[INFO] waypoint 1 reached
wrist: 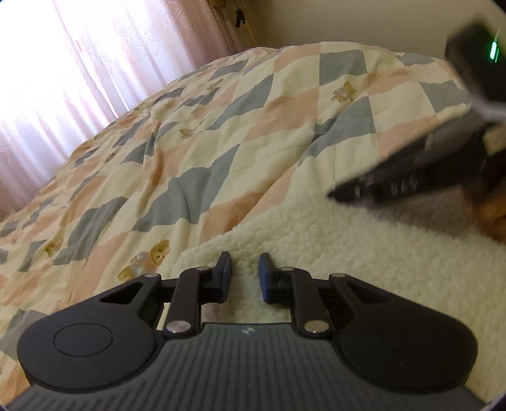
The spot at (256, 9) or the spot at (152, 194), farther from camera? the spot at (256, 9)
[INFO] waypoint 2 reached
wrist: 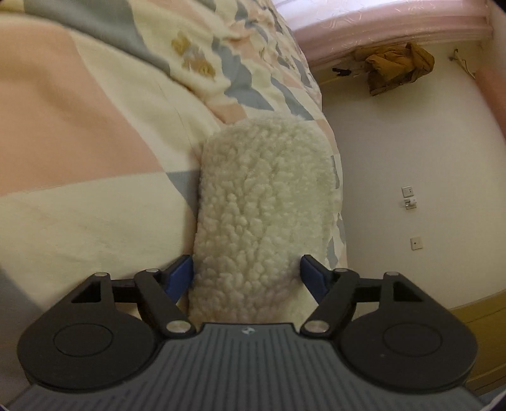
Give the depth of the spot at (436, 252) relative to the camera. 51.6 in
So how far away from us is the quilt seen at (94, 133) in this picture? 3.7 in
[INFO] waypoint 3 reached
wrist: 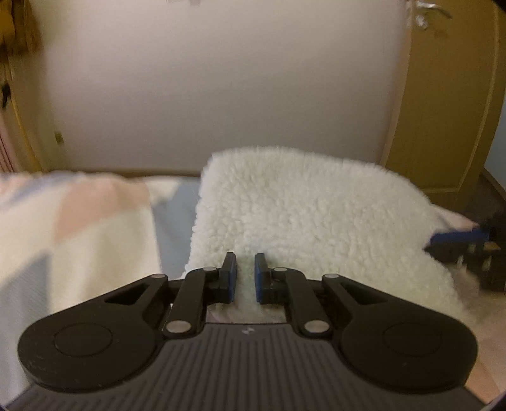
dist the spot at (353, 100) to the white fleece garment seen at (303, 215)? 41.0 in
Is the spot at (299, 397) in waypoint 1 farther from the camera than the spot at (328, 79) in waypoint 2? no
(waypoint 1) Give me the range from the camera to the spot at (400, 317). 2.2 in
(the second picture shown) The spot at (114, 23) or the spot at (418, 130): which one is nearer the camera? the spot at (114, 23)
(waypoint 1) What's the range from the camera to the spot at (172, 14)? 52.3 in
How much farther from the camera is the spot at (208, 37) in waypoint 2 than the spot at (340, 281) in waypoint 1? 6.2 in
